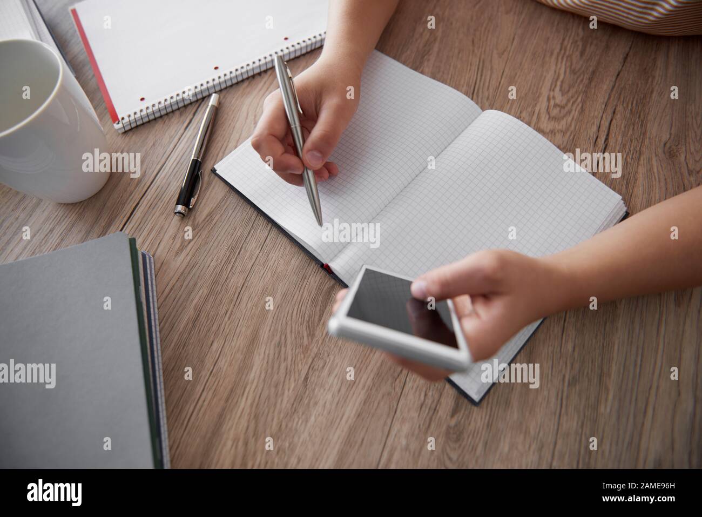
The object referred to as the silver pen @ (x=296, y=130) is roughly 135 mm long.
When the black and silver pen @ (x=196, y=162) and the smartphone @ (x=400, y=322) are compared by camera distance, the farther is the black and silver pen.
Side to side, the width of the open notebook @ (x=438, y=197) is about 319 mm.
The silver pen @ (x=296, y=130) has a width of 9 mm.
